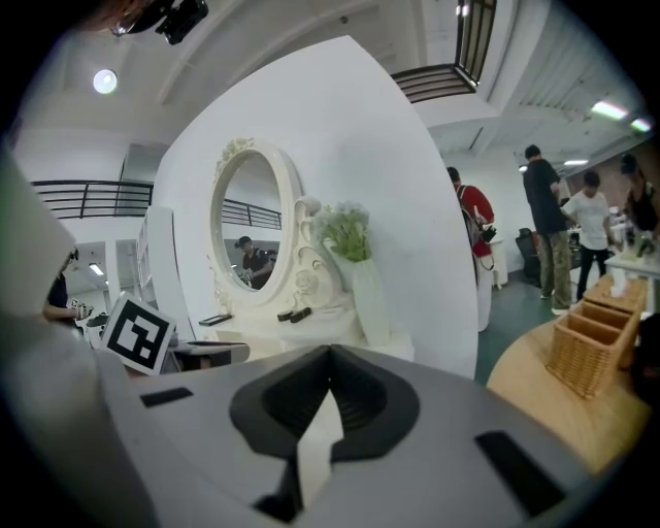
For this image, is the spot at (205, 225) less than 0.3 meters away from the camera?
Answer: Nope
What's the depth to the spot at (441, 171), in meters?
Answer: 0.301
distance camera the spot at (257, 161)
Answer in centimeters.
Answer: 52.4
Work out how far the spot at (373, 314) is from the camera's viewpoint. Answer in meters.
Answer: 0.337
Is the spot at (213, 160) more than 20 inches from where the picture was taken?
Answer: Yep
